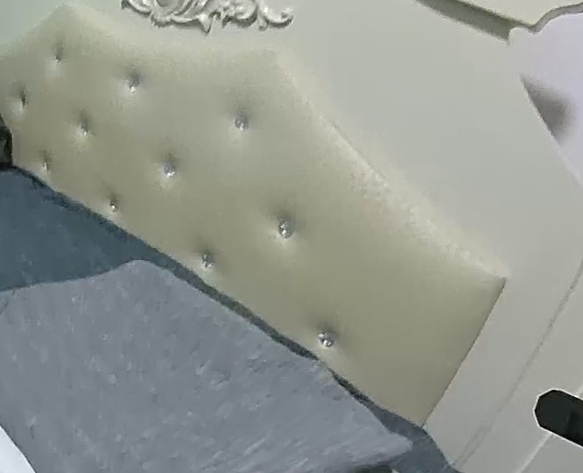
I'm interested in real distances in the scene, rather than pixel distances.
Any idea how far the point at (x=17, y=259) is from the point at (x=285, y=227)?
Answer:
377 millimeters
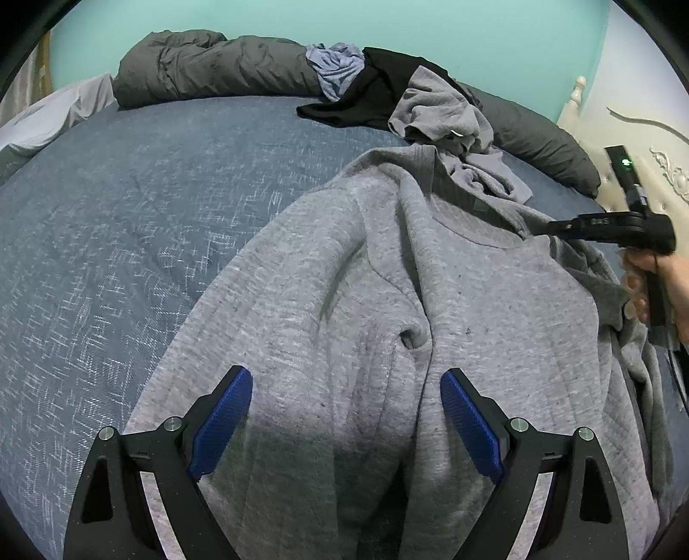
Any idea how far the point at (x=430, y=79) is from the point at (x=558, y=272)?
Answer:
559 millimeters
